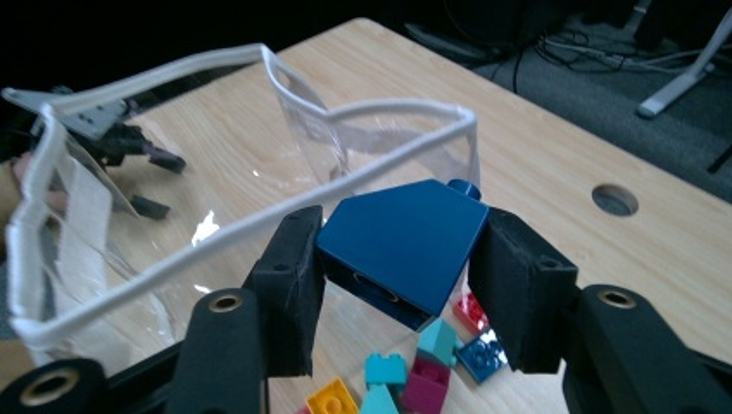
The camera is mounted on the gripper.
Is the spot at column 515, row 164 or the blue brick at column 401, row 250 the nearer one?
The blue brick at column 401, row 250
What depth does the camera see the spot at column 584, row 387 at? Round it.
~0.07 m
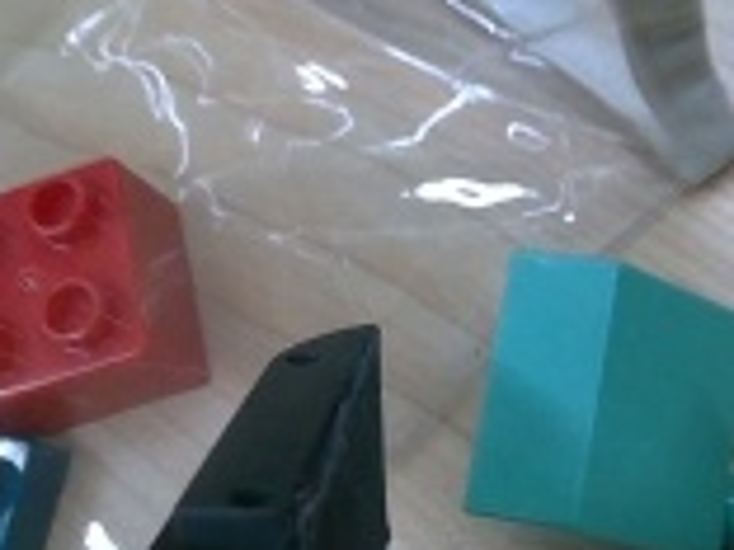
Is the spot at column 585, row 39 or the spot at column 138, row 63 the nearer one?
The spot at column 585, row 39
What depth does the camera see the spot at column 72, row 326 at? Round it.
~0.15 m
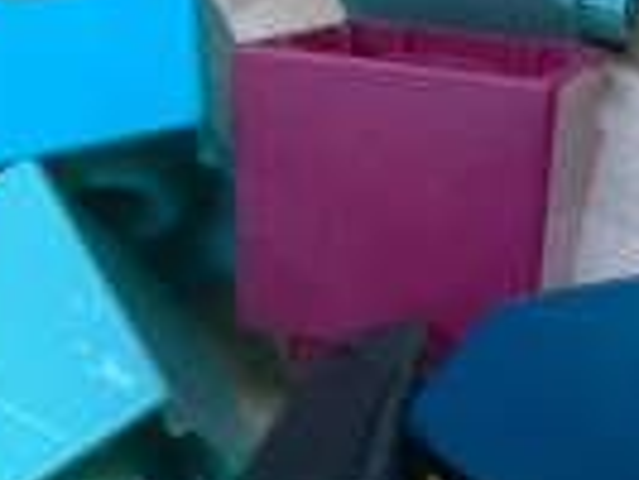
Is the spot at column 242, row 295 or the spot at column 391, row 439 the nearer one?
The spot at column 391, row 439
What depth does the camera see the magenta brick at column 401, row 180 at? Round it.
~0.10 m
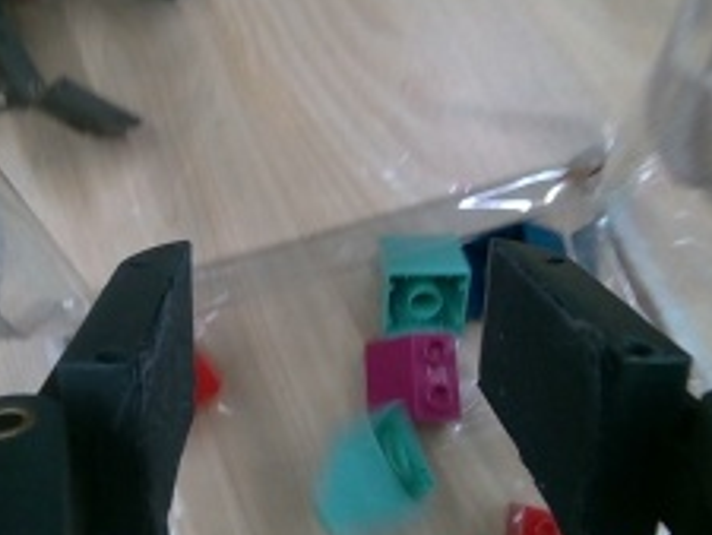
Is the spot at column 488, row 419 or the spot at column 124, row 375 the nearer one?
The spot at column 124, row 375
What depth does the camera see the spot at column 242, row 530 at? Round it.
~0.26 m
